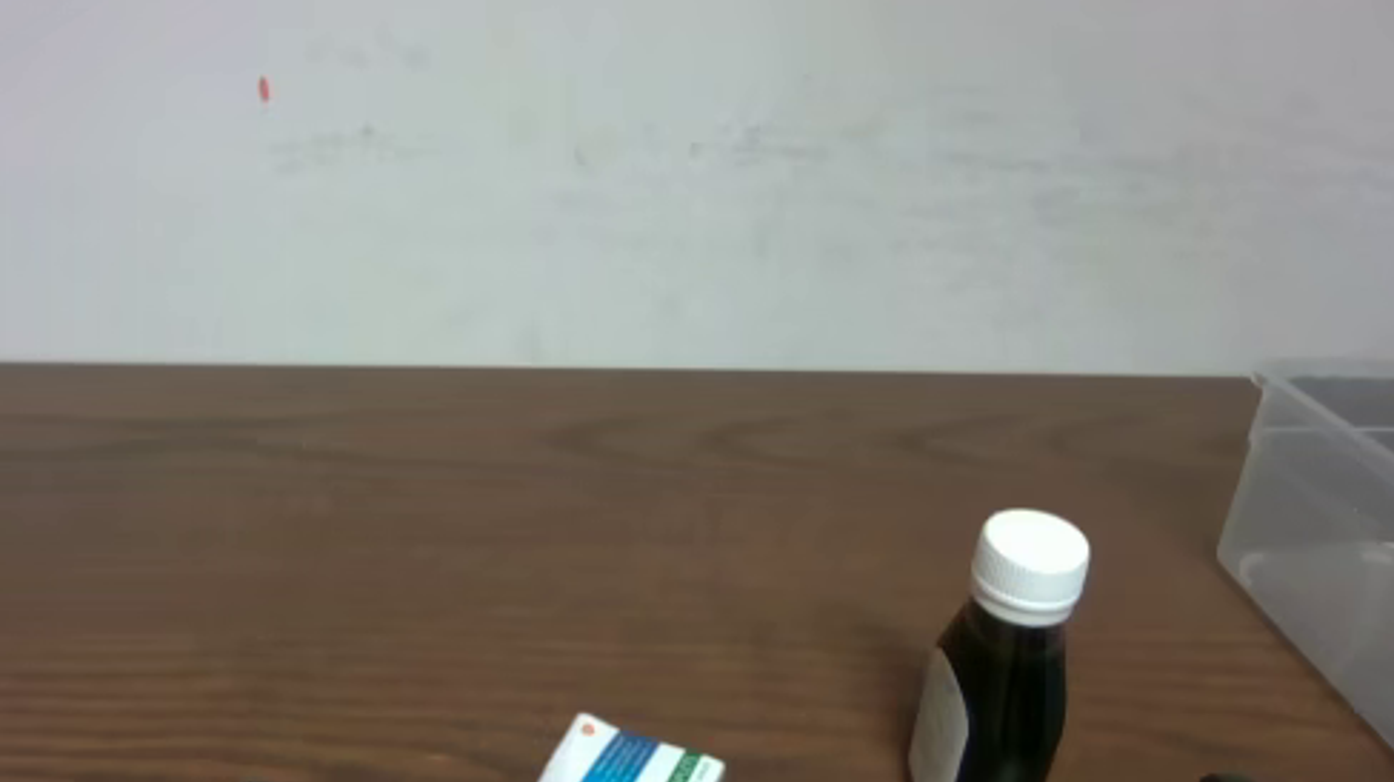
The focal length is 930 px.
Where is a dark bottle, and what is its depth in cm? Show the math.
Location: (989, 709)
Opposite edges: (925, 671), (1062, 699)
Span in the image = sqrt((1062 - 925)^2 + (699 - 671)^2) = 140 px
Actual span ≈ 4.1 cm
Distance = focal length * actual span / span in the image = 930 * 4.1 / 140 = 27.2 cm
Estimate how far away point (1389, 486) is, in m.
0.334
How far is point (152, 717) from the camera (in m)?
0.338
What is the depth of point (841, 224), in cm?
57.9
